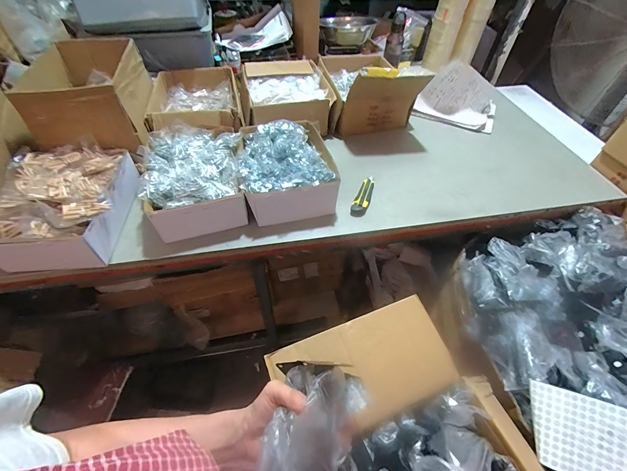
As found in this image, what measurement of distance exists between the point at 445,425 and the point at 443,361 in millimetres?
92

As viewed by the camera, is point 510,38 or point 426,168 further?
point 510,38

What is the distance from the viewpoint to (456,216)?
2.722 ft

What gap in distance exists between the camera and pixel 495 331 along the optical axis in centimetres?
64.0

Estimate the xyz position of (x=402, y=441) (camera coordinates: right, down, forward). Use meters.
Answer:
(0.136, 0.314, 0.455)

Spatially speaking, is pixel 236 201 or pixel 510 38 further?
pixel 510 38

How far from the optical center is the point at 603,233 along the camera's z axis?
66.1 cm

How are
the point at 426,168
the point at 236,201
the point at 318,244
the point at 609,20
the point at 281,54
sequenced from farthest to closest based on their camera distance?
the point at 609,20 > the point at 281,54 > the point at 426,168 > the point at 318,244 > the point at 236,201

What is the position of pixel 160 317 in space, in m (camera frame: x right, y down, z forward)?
(-0.576, 0.307, 1.123)

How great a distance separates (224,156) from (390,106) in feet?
1.806

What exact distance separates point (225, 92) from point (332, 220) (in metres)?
0.607

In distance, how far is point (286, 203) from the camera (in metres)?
0.704

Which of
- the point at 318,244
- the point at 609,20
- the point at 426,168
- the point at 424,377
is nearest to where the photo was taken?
the point at 424,377

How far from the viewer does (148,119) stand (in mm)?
809

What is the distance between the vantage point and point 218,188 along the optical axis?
69.8 cm

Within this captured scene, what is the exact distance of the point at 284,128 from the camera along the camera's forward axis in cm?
79.4

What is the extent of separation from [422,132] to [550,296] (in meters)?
0.638

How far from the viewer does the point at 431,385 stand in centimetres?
47.5

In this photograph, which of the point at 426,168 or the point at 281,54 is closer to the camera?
the point at 426,168

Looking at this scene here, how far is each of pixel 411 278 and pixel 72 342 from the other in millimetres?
1263

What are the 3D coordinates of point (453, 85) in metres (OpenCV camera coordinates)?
(0.484, -0.516, 1.029)

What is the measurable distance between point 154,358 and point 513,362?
1.191 m

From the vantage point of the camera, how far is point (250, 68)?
105.4 cm
